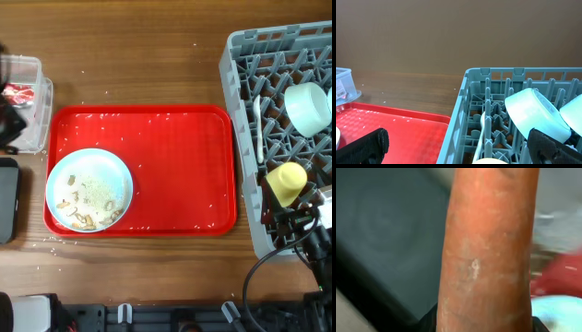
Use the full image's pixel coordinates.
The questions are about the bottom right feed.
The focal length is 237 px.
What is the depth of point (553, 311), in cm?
28.7
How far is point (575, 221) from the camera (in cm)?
28.4
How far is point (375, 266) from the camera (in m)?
0.31
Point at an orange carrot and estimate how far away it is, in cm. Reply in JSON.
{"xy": [488, 225], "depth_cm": 7.4}
